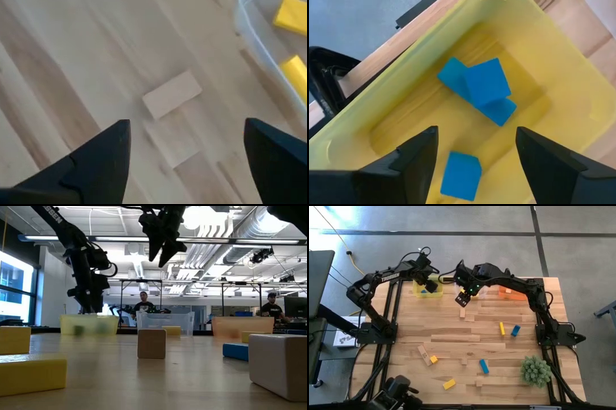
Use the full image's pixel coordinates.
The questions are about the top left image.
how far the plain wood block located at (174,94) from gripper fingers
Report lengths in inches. 7.7 inches
